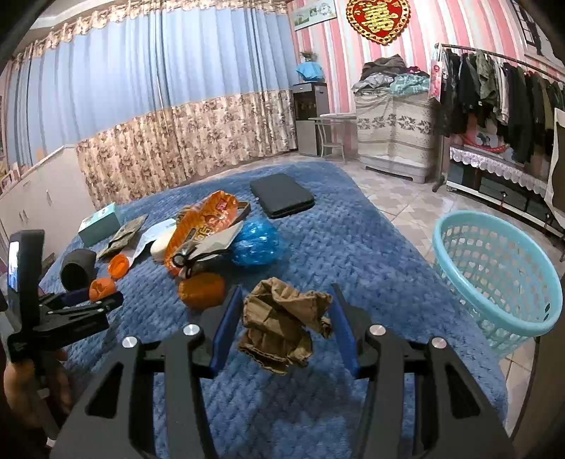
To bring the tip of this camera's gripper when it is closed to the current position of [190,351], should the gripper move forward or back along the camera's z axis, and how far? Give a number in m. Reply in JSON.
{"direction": "back", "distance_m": 0.066}

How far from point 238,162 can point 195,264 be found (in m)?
2.740

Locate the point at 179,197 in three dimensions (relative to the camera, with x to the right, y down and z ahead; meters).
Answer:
(-0.244, -0.081, 0.464)

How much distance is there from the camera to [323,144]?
100.98 inches

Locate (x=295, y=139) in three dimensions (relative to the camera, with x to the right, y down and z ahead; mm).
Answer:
(171, -1360, 3015)

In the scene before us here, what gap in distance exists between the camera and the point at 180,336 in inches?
2.69

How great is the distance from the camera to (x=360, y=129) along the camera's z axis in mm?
1925

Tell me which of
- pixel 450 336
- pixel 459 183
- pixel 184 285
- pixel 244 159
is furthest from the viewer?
pixel 244 159

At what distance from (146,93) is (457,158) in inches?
121.50

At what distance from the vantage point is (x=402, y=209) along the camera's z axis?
4.331ft

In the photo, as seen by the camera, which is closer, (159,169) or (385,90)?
(385,90)

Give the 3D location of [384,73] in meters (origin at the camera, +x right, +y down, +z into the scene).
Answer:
(0.933, -1.468, 1.460)

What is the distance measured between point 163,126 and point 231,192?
7.088 ft

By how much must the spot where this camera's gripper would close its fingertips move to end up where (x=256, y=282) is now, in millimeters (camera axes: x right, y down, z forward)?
(-30, 17, 97)

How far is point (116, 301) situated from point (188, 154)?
2.477 m

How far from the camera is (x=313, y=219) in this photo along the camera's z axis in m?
0.313

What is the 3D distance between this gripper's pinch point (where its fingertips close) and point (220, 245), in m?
0.100

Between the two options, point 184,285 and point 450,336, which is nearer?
point 450,336

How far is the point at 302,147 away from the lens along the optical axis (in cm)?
288.6

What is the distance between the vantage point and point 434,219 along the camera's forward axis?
1176 millimetres

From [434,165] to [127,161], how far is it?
315.5cm

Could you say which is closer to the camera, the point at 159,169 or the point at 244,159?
the point at 159,169

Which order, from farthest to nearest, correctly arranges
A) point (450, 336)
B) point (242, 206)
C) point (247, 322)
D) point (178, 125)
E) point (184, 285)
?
1. point (178, 125)
2. point (242, 206)
3. point (184, 285)
4. point (450, 336)
5. point (247, 322)

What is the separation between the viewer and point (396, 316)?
161mm

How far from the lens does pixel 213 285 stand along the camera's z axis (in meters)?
0.195

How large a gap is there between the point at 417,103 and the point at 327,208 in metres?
1.803

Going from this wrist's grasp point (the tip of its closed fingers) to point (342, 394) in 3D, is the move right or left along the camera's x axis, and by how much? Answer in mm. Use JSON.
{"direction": "right", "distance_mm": 41}
